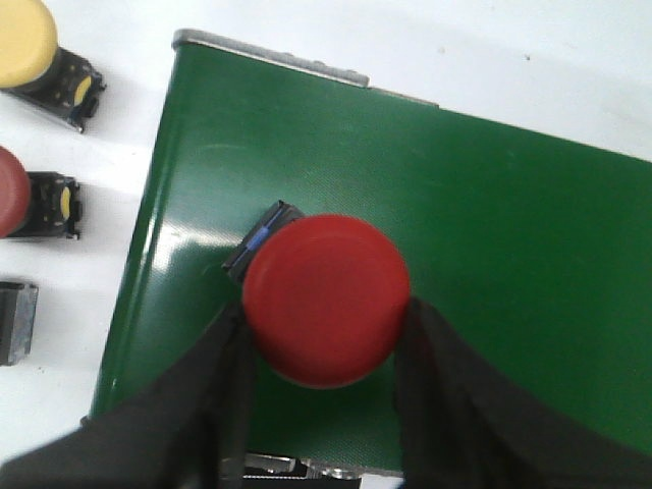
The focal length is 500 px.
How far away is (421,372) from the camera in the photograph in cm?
10.5

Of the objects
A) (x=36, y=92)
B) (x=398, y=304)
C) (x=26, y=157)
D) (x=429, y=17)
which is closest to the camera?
(x=398, y=304)

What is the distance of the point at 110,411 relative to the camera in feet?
0.241

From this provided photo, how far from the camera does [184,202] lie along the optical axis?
19.5 centimetres

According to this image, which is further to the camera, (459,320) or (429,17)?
(429,17)

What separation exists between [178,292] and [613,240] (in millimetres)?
188

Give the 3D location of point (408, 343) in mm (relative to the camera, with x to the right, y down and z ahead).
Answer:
(19, 29, 119)

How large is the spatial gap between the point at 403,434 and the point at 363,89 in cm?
14.2

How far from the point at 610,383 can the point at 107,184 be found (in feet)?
0.835

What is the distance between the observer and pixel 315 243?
4.70 inches

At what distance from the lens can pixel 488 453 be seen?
7.0 centimetres

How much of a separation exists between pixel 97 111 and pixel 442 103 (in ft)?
0.620

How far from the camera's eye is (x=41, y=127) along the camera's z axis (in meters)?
0.253

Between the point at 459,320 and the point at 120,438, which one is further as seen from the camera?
the point at 459,320

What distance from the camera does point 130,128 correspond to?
26.1 centimetres

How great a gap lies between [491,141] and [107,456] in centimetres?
19.6

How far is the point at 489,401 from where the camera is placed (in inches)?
3.02

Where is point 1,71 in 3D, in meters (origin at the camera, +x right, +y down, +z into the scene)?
(-0.118, -0.055, 0.183)

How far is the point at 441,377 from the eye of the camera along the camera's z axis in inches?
3.55

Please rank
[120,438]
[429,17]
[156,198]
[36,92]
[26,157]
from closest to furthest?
1. [120,438]
2. [156,198]
3. [36,92]
4. [26,157]
5. [429,17]

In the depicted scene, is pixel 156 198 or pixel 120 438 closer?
pixel 120 438

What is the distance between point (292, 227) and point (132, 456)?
0.225 feet

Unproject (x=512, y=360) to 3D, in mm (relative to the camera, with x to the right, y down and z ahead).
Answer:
(79, 58, 213)
